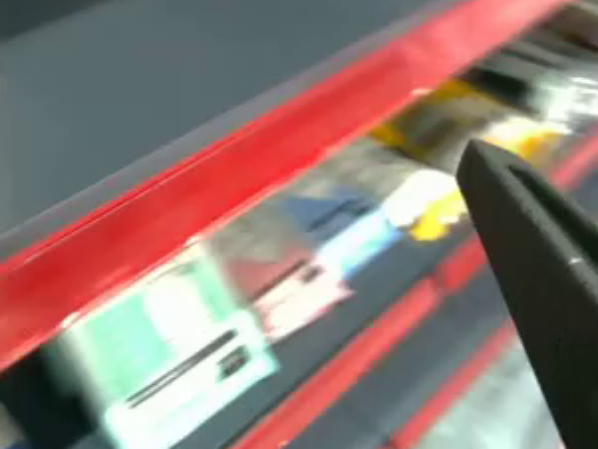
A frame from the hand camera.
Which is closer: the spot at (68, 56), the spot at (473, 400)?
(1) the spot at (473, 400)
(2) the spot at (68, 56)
(2)
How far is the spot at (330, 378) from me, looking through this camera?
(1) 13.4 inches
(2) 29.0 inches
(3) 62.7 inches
(2)
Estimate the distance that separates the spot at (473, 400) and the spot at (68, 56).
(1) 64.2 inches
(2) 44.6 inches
(2)
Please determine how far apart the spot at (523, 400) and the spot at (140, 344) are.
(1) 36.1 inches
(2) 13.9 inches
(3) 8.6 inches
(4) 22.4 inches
(1)
